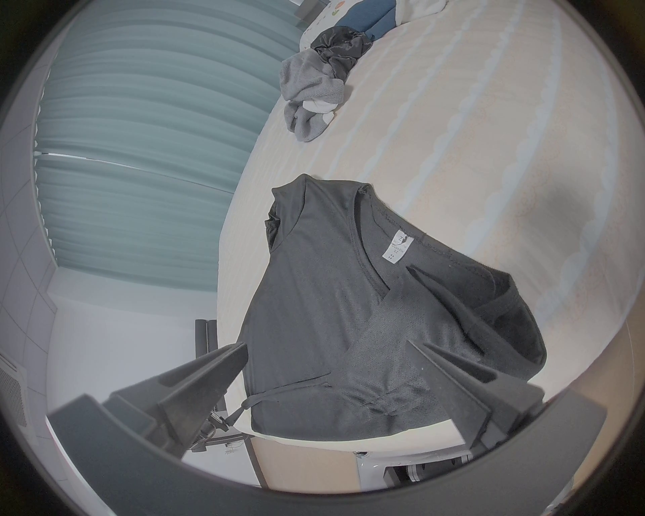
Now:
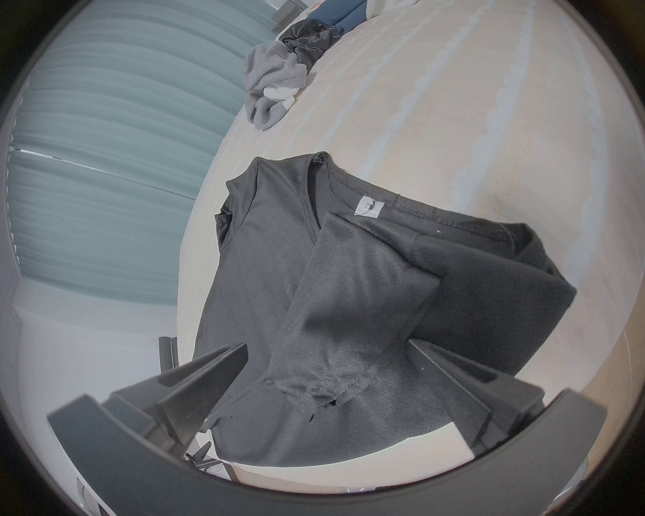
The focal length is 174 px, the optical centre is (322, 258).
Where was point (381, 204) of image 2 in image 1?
[411, 239]
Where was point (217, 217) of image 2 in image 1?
[267, 222]
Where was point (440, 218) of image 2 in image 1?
[452, 257]
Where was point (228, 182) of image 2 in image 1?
[274, 189]
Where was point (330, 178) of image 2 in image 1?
[372, 208]
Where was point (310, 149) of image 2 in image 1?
[354, 176]
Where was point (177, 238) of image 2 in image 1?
[215, 229]
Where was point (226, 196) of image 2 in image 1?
[271, 201]
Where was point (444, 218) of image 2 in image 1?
[455, 257]
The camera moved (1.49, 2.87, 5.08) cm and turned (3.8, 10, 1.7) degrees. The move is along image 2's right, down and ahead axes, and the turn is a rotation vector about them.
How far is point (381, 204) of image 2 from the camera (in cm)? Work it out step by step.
Same point in image 1: (411, 239)
Lens distortion: too large to triangulate
Depth ≈ 11.7 cm
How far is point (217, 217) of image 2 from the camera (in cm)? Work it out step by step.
Same point in image 1: (267, 222)
Lens distortion: too large to triangulate
Depth ≈ 30.2 cm
